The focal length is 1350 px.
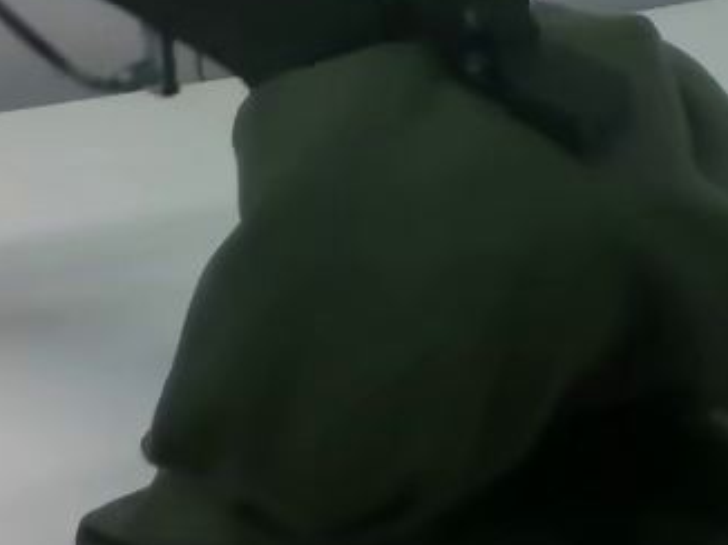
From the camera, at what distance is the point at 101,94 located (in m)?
0.819

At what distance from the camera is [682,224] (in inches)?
12.37

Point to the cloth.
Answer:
[481, 322]

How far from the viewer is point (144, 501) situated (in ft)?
1.334

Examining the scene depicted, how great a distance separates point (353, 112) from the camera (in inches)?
12.49

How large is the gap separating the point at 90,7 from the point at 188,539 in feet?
1.611

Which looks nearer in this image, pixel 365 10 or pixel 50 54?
pixel 365 10

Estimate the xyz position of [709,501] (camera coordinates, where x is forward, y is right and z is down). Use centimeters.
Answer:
(37.9, 9.8, 6.5)

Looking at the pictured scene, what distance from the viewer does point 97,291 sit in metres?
0.551

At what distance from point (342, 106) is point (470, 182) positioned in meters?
0.035

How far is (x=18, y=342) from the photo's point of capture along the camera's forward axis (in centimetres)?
51.6

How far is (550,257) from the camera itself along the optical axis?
12.20 inches

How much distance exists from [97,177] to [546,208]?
1.284 feet

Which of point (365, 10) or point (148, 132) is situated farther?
point (148, 132)

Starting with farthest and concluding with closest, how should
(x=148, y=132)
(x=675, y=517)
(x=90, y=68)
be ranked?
(x=90, y=68) → (x=148, y=132) → (x=675, y=517)

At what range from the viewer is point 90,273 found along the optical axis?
22.22 inches

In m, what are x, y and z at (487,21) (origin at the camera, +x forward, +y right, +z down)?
(0.316, 0.029, -0.059)

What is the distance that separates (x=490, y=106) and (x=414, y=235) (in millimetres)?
40
